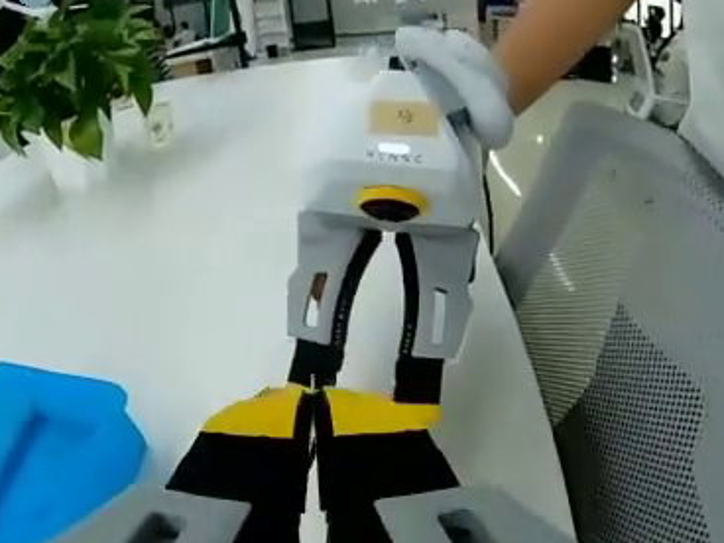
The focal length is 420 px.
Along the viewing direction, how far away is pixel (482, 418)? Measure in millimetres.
240 mm
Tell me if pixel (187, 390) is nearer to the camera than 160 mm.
no
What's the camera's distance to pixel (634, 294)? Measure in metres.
0.238 m
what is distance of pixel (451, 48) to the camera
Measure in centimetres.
13.7 cm
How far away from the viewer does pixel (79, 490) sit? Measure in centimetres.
15.0 cm
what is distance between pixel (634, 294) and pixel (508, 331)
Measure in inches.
3.9 in
